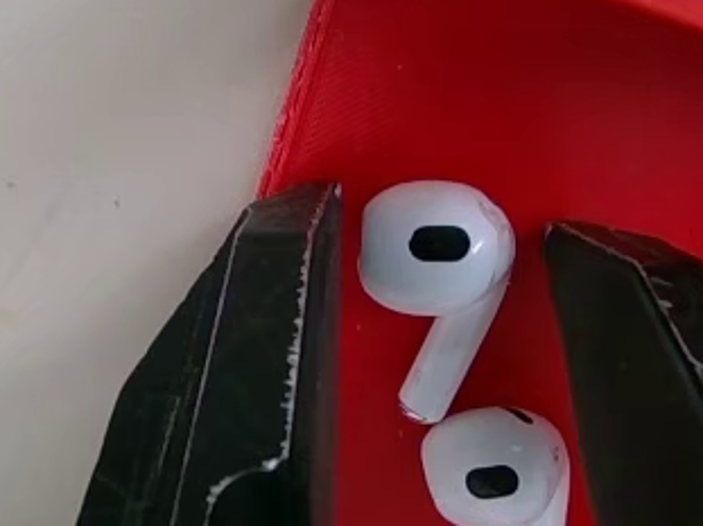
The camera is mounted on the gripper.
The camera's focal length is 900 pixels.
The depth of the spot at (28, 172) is 9.9 cm.
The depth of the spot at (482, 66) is 9.8 cm.
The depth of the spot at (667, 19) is 7.6 cm.
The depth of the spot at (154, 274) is 10.4 cm.
